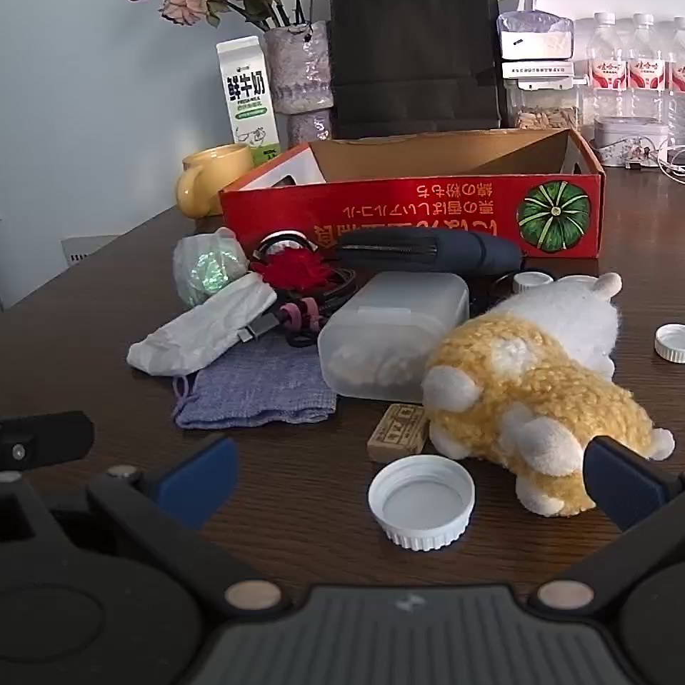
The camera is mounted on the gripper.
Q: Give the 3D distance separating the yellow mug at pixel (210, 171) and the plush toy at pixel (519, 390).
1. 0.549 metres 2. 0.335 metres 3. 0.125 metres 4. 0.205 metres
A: 1
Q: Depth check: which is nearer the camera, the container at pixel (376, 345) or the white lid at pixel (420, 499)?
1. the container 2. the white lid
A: 2
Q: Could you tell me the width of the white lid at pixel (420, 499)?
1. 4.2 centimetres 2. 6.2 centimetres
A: 1
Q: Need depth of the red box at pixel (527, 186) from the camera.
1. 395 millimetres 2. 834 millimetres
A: 1
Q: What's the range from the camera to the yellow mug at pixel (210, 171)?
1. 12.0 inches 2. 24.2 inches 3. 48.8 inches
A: 2
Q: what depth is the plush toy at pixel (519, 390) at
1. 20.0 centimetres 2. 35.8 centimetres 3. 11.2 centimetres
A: 1
